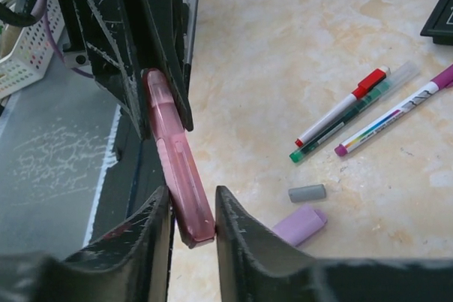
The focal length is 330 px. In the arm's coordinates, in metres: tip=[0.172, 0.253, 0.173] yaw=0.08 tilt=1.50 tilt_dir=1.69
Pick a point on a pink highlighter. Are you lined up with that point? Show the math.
Pink highlighter: at (194, 217)
Going straight down, the gripper lands at: (194, 193)
Error right in the image ≈ 0.008 m
Error up in the image ≈ -0.018 m
Image right, in the arm's axes = (cos(yaw), sin(yaw)) = (cos(0.08), sin(0.08)) = (0.997, 0.080)
Image up, in the arm's axes = (-sin(yaw), cos(yaw)) = (-0.080, 0.997)
Move = error right × image right + error up × image up = 0.008 × (0.997, 0.080) + (-0.018) × (-0.080, 0.997) = (0.009, -0.017) m
New position = tip + move = (0.172, 0.253) + (0.009, -0.017) = (0.181, 0.236) m
Distance to move = √(0.009² + (-0.017)²) = 0.019 m
Lined up (within 0.02 m)? 0.019 < 0.02, so yes
